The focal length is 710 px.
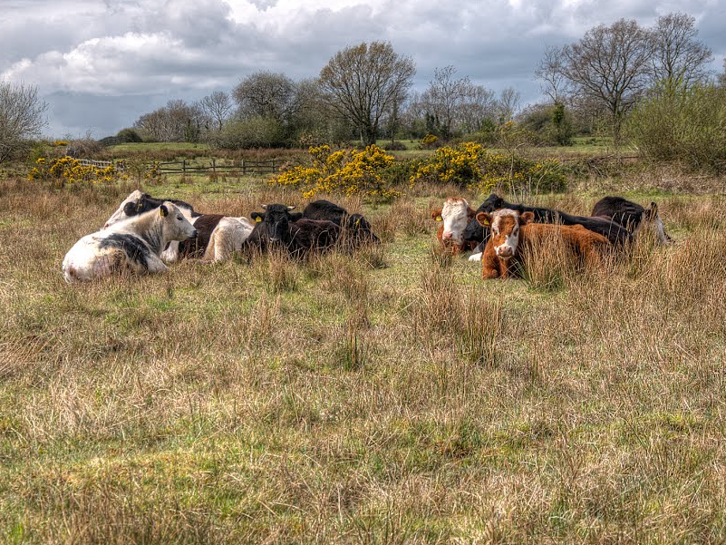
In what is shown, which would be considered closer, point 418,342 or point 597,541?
point 597,541

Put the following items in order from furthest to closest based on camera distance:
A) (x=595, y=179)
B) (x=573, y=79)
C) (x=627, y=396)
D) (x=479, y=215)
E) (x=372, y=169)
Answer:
(x=573, y=79), (x=595, y=179), (x=372, y=169), (x=479, y=215), (x=627, y=396)

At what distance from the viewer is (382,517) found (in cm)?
322

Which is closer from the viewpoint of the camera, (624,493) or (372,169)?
(624,493)

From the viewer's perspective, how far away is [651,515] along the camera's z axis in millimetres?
3214

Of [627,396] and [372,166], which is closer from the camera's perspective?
[627,396]

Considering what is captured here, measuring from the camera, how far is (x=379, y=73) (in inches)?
2084

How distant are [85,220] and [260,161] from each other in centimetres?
2332

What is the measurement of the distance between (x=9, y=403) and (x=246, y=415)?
5.44 ft

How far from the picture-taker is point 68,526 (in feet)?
9.87

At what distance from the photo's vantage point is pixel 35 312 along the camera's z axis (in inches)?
279

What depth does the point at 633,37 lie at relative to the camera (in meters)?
52.6

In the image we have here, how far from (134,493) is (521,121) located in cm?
5120

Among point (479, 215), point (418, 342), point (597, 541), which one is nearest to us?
point (597, 541)

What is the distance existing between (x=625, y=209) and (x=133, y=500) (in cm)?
1032

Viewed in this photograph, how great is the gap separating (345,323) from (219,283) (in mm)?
2829

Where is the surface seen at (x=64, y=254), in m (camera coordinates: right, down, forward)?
(-4.57, -0.28, 10.87)

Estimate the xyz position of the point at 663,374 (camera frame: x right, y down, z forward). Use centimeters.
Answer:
(214, 73, 513)

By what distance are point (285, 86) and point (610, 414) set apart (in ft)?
206

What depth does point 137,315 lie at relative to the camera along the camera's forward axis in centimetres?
699

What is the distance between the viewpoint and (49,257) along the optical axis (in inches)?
411

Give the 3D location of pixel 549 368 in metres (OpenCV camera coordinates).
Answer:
(1.38, 0.71, 5.29)

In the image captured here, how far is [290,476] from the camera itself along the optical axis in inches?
142
